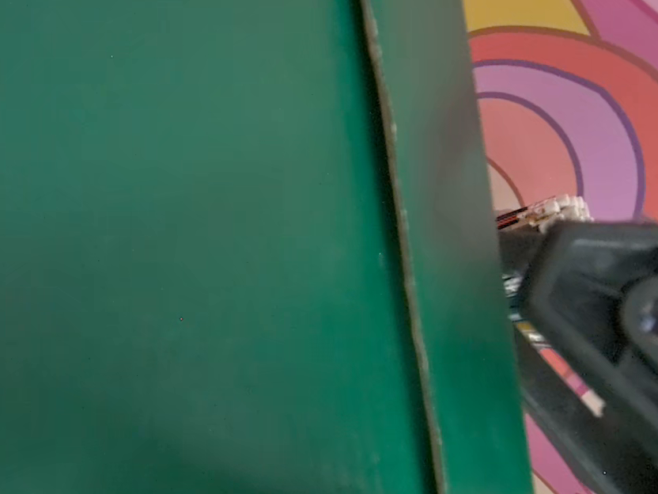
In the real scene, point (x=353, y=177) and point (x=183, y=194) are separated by 3 cm, point to point.
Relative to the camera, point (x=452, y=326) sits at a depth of 12 cm.
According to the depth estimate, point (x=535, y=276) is 11 cm from the camera.
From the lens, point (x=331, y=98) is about 10 cm away.
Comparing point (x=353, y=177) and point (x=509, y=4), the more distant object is point (x=509, y=4).
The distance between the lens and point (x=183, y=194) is 8 cm.
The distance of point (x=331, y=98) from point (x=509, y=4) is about 41 cm.
